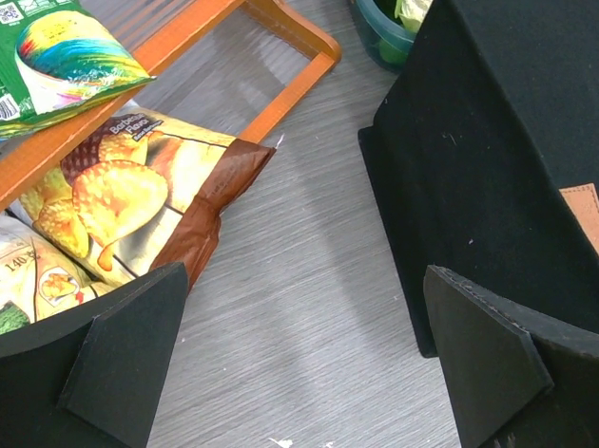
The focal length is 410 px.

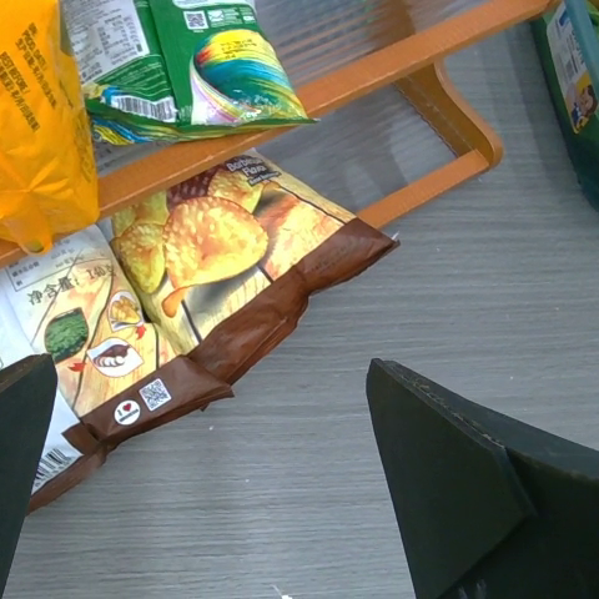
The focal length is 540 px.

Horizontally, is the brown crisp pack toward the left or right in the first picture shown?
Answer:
left
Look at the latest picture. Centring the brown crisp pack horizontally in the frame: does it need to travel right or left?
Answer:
right
